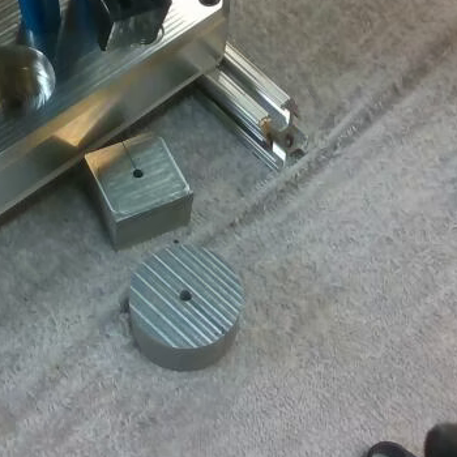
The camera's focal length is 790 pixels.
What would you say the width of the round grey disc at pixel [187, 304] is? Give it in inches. Approx. 2.0 inches
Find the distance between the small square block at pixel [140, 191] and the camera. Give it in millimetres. Approx. 364 millimetres
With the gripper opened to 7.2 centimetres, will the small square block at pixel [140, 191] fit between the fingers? Yes
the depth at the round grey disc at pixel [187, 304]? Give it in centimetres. Approx. 34.0 centimetres
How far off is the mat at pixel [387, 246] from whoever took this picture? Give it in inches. Approx. 15.2 inches
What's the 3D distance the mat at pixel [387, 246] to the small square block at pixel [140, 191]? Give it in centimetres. Approx. 12.3 centimetres
